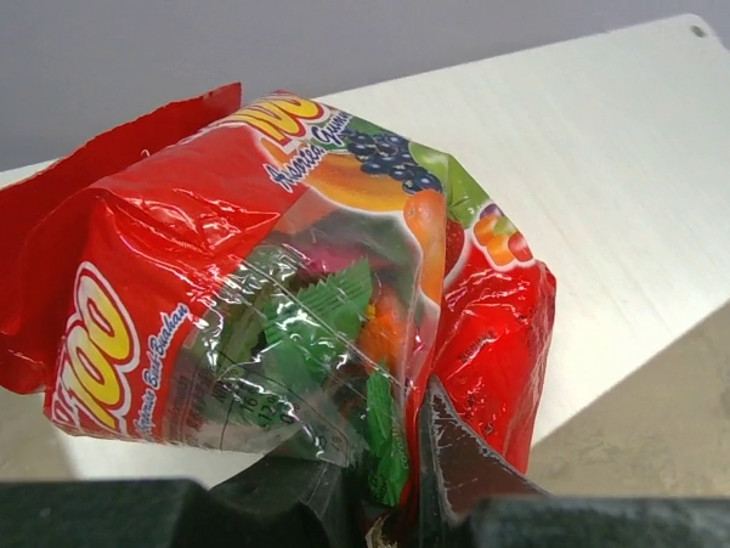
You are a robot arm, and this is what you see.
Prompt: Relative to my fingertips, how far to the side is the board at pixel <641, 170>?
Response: 5.6 in to the right

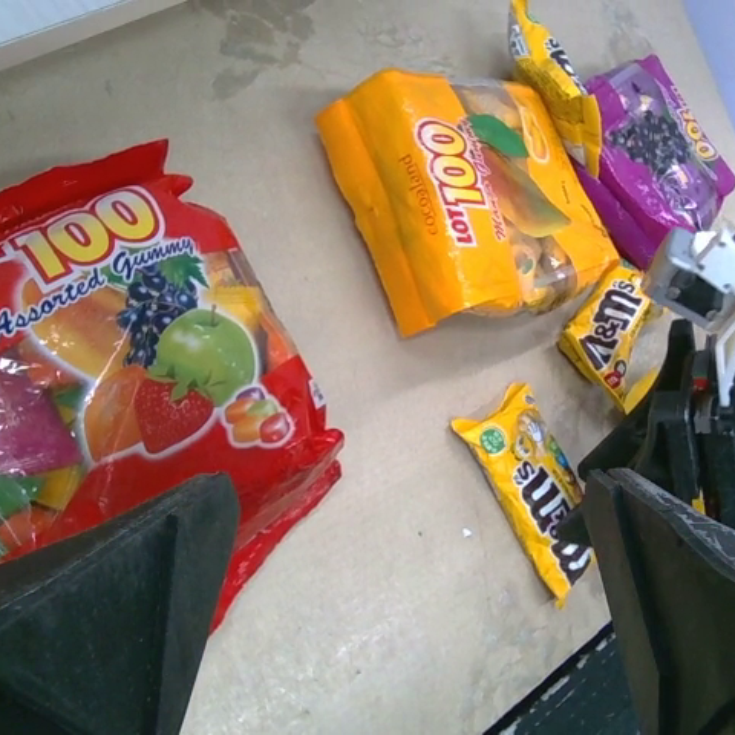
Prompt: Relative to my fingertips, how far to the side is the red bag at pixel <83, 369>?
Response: 4.1 in to the left

